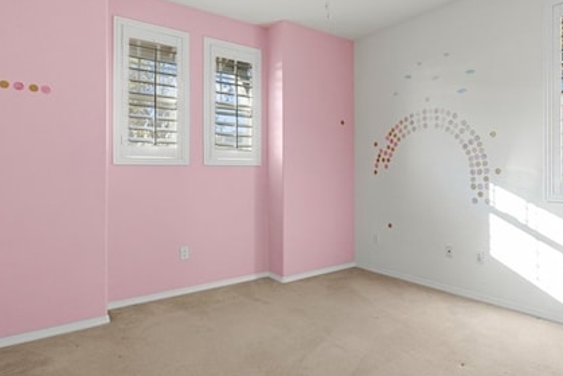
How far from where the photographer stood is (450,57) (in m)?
3.43

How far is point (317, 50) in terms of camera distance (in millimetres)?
4291

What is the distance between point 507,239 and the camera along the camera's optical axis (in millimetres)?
3051

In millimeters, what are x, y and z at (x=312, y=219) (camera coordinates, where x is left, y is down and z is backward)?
(-353, 334, -4336)

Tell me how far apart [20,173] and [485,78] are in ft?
11.6

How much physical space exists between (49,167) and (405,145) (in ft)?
9.95

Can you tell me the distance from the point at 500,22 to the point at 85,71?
10.7 ft

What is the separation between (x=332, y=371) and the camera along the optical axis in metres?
2.31

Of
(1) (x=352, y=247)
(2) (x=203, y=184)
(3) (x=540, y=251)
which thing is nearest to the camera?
(3) (x=540, y=251)

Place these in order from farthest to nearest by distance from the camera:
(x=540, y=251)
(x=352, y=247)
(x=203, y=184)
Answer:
(x=352, y=247), (x=203, y=184), (x=540, y=251)

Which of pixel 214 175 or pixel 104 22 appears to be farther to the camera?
pixel 214 175

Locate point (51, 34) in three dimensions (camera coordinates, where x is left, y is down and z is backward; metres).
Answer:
(1.58, -1.08, -2.96)

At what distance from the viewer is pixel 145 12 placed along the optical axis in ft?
11.8

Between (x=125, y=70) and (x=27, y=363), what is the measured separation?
222 cm

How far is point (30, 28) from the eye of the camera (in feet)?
9.49

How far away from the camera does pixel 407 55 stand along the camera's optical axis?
3.87 m

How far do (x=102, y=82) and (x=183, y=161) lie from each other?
38.2 inches

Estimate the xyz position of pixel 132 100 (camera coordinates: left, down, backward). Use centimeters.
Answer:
(125, -76, -357)

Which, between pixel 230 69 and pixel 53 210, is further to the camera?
pixel 230 69

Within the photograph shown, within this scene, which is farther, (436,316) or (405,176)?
(405,176)

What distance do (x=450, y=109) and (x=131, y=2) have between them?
2971 mm

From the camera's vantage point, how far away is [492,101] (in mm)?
3104

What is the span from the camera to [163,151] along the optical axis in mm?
3739
